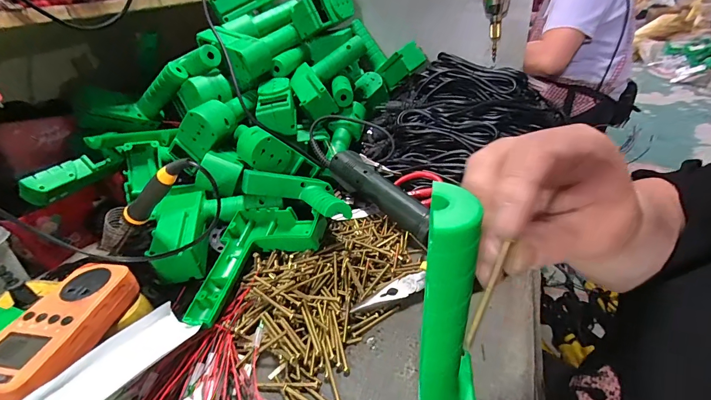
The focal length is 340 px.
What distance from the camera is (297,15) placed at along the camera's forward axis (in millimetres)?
580

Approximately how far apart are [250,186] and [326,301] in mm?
172

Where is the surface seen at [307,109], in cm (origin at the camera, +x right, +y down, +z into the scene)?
(-7.6, -14.3, 54.7)

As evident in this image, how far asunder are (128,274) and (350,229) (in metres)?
0.25

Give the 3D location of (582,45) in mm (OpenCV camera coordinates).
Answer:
(692, -471, 1047)

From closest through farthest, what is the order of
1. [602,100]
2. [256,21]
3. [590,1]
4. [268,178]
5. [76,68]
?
[268,178] → [256,21] → [76,68] → [590,1] → [602,100]

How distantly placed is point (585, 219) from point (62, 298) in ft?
1.36

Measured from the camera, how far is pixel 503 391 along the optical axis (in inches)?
11.01

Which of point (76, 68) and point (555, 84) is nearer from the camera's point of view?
point (76, 68)

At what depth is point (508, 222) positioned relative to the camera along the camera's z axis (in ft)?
0.44

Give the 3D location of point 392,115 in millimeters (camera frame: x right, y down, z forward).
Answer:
(65, -149, 607)

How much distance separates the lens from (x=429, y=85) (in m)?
0.61

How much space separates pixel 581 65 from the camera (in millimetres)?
1116

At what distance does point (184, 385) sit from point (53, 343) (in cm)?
10.7

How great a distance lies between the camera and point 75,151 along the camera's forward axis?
546 mm

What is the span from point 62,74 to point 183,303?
23.12 inches

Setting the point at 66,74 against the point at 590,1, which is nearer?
the point at 66,74

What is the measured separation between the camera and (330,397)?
286 mm

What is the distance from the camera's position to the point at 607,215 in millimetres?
165

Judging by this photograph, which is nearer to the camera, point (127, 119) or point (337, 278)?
point (337, 278)

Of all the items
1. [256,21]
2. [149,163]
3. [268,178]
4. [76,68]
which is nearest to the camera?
[268,178]

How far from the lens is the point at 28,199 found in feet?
1.45

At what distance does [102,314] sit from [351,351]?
0.23m
